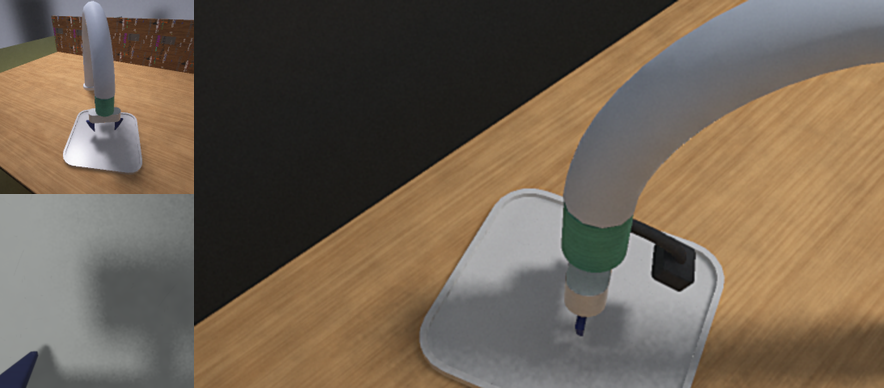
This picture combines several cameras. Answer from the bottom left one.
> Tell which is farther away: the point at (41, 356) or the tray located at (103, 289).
The point at (41, 356).
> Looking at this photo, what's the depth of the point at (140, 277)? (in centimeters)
9.6 centimeters.
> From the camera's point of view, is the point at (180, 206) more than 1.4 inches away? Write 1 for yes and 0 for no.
1
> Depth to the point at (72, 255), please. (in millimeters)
92 millimeters.
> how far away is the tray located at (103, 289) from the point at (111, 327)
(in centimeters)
2.3 centimeters.
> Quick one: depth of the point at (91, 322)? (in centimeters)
10.9 centimeters.
